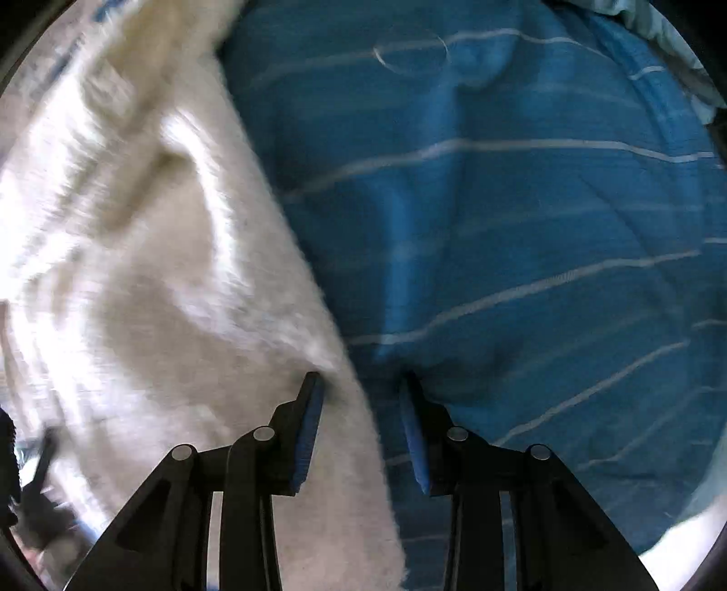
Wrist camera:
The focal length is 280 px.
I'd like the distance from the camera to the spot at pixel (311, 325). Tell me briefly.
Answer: 10.4 cm from the camera.
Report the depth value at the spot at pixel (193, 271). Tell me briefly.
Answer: Maybe 9.9 cm.
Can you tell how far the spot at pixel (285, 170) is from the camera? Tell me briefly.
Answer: About 10.3 cm.
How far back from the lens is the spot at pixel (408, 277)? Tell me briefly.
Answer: Somewhere near 10.4 cm.
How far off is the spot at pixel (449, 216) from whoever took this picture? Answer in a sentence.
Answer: That's 10.1 cm.
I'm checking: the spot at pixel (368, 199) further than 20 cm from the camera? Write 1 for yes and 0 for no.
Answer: 0
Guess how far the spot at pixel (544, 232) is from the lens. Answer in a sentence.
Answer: It's 10.2 cm away.
